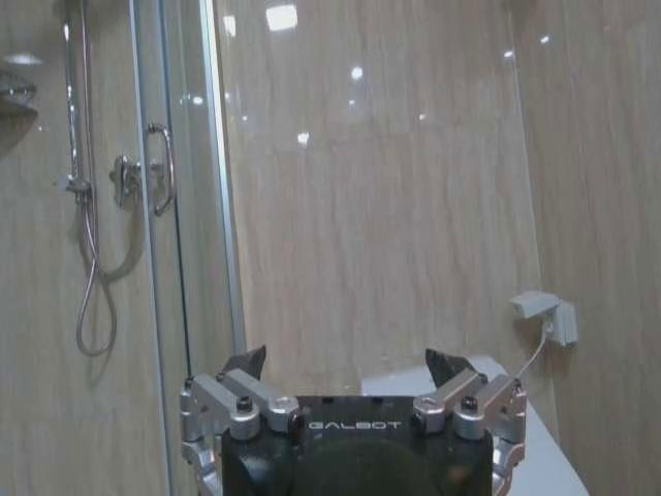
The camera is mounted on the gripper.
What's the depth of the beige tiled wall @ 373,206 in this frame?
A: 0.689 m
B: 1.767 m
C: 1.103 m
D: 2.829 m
C
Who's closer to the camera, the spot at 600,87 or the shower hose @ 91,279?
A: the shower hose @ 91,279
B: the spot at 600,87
B
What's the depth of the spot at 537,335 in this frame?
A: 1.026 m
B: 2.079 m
A
